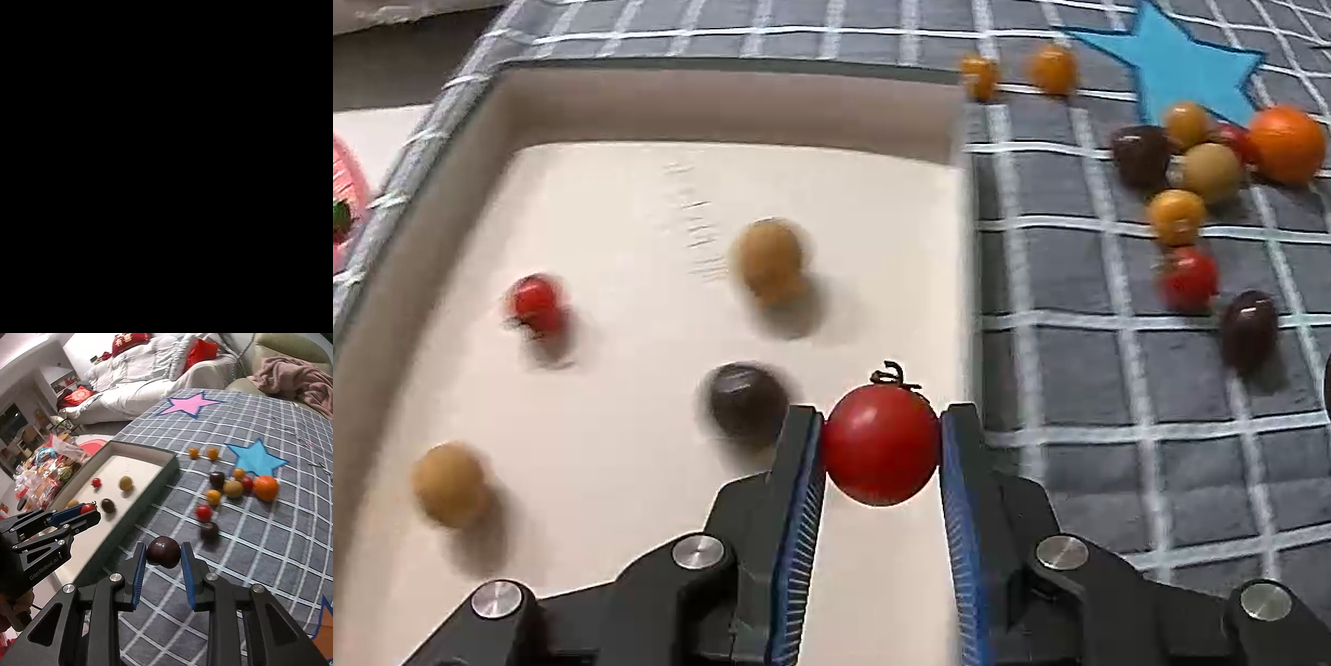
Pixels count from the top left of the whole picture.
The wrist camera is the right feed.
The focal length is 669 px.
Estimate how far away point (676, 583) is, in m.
0.07
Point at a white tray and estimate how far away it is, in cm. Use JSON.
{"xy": [726, 121], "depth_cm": 27.3}
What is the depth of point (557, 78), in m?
0.26
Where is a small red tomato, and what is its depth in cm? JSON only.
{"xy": [536, 300], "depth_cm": 20.0}
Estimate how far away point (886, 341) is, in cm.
21.7
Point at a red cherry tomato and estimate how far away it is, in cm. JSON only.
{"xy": [882, 444], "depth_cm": 11.1}
